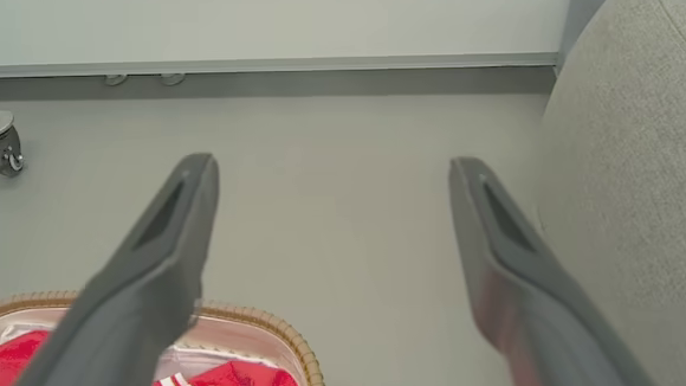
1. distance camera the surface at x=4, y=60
around 77.7 cm
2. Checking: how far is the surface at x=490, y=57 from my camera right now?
around 74.2 cm
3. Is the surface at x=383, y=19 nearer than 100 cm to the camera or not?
yes
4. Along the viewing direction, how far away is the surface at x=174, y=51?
around 75.6 cm
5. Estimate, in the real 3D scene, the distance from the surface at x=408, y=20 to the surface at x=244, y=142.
around 26.3 cm
